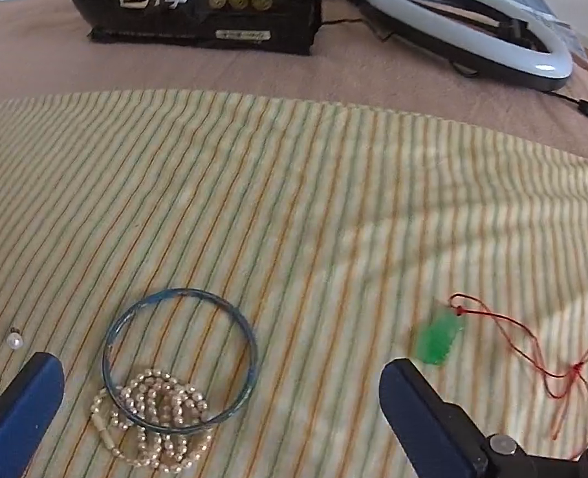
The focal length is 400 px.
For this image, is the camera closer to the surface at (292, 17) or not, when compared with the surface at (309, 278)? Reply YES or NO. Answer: NO
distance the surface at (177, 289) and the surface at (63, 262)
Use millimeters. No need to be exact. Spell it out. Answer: Seventy-one millimetres
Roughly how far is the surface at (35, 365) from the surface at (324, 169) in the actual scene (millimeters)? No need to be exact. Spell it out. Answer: One hundred eighty-nine millimetres
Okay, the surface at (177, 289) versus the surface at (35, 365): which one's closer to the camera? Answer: The surface at (35, 365)
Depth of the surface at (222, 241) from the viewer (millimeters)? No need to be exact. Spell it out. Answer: Two hundred six millimetres
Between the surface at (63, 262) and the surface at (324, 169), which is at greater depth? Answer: The surface at (324, 169)
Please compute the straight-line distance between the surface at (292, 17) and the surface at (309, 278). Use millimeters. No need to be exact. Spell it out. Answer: Two hundred twenty millimetres
